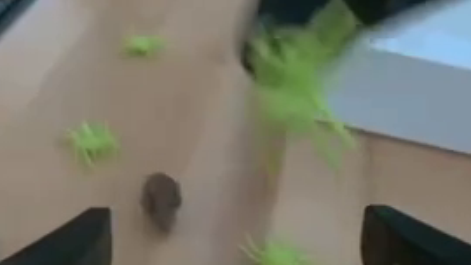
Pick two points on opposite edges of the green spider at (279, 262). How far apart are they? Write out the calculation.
Physical size ~ 2.6 cm
Edges: (253, 262), (309, 262)
Size in the image = 309 - 253 = 56 px
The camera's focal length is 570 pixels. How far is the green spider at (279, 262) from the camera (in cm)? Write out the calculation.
Depth = focal length * physical size / size in the image = 570 * 2.6 / 56 = 26.5 cm
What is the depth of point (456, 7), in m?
0.381
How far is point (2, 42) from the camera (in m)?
0.350
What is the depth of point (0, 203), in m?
0.259
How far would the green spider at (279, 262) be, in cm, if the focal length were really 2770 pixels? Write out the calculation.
Depth = focal length * physical size / size in the image = 2770 * 2.6 / 56 = 128.6 cm
